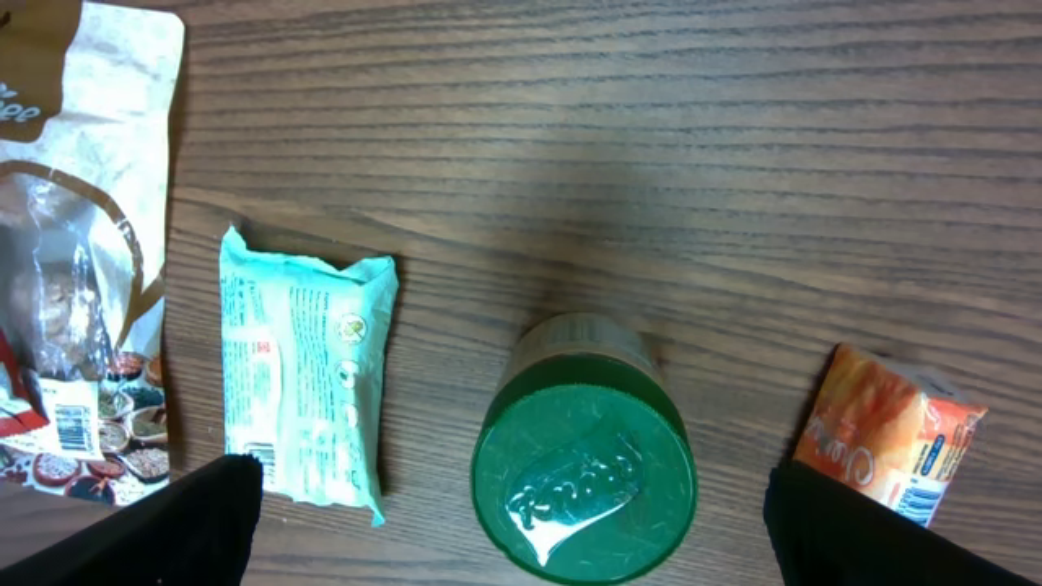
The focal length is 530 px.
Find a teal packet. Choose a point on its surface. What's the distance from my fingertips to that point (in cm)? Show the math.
Where the fingertips would meet: at (515, 484), depth ≈ 9.5 cm
Teal packet: at (305, 311), depth ≈ 21.4 cm
Ahead = object depth − fingertip depth = 21.4 − 9.5 = 11.9 cm
Right of the fingertips ≈ -8.6 cm
Down from the fingertips ≈ -2.6 cm
Straight-line distance = √(ahead² + right² + down²) = √(11.9² + (-8.6)² + (-2.6)²) = 14.9 cm
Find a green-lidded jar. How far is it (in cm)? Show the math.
Position in the image: (583, 479)
Opposite edges: (476, 449), (689, 449)
Size in pixels = 689 − 476 = 213 px
Actual size ≈ 5.9 cm
Depth = focal length × actual size ÷ size in pixels = 530 × 5.9 ÷ 213 = 14.7 cm
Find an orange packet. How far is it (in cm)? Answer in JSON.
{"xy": [891, 425], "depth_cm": 17.1}
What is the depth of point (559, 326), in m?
0.21
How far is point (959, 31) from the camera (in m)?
0.19
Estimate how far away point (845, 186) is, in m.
0.20
